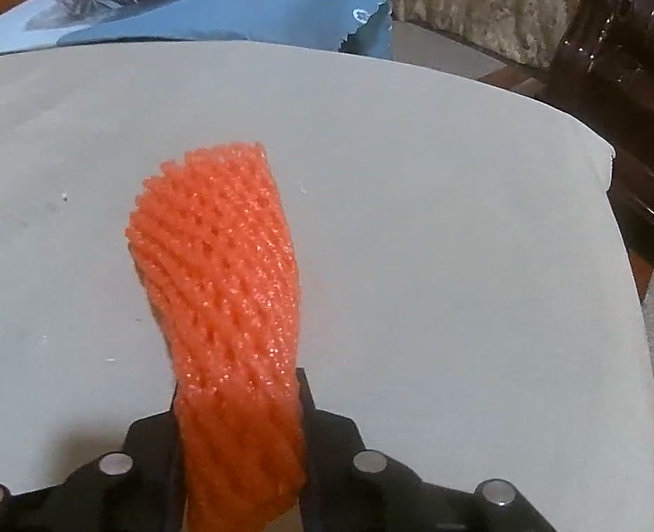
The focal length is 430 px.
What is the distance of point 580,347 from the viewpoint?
0.493 feet

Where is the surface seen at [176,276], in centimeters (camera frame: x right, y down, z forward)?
(-4.3, 0.3, 12.0)

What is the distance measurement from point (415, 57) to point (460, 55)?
0.251 metres

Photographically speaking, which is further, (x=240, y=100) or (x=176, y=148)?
(x=240, y=100)

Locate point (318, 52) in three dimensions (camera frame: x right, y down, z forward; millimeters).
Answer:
(-1, -161, 298)

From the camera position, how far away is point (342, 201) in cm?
19.1

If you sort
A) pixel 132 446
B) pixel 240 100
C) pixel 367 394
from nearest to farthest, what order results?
pixel 132 446
pixel 367 394
pixel 240 100

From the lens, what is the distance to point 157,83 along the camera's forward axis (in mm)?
263

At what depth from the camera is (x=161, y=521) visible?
0.203 ft

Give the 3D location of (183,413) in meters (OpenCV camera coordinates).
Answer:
(-0.032, 0.035, 0.092)

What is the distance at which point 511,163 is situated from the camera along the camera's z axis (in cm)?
22.4

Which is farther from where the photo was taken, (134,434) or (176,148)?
(176,148)

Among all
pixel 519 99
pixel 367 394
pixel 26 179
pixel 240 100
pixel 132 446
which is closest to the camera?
pixel 132 446

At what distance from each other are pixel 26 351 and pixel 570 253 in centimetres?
23.7

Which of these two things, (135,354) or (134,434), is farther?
(135,354)

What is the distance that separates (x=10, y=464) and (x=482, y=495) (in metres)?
0.137

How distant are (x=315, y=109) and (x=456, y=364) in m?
0.168

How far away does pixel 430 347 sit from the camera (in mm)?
146

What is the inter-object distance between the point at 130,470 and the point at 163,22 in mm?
411

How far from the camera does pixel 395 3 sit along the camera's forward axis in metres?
1.869

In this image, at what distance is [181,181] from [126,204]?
57mm

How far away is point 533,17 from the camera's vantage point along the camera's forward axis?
4.889 ft

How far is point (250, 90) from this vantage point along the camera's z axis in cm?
25.4
